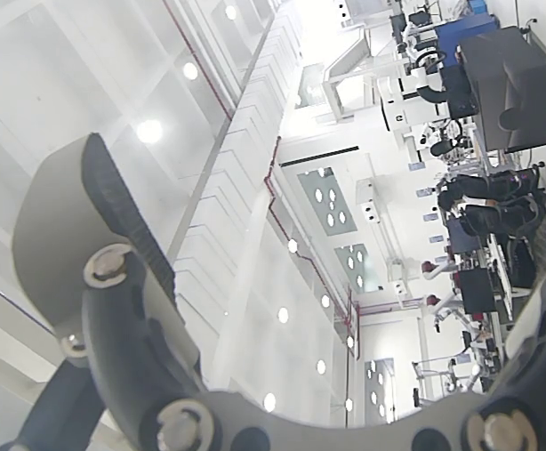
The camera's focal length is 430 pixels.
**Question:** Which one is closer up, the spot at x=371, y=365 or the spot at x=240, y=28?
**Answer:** spot at x=240, y=28

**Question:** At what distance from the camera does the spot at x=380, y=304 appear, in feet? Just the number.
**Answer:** 26.3

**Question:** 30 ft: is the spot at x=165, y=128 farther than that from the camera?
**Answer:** No.

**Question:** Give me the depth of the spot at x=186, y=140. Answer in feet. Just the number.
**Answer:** 19.4

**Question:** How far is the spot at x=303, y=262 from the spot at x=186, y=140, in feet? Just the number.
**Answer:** 9.4

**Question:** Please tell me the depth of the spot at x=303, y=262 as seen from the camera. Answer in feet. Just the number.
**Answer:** 24.2

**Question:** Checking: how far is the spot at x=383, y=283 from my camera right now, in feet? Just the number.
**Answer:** 25.6

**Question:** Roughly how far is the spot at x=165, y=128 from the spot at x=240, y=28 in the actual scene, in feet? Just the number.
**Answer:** 7.5

